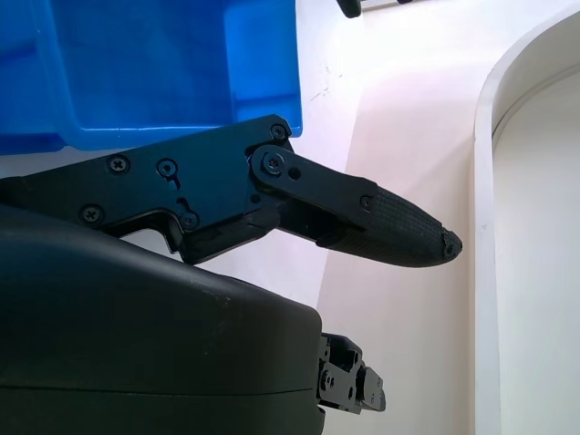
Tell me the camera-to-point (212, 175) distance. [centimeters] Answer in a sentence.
The range from the camera to point (212, 175) is 8.4 cm.

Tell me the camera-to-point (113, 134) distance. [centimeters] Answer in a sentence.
The distance between the lens and point (113, 134) is 15.0 cm.

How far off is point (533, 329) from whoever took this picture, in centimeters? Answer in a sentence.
Point (533, 329) appears at a camera distance of 71.3 cm.

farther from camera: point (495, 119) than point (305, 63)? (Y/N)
Y

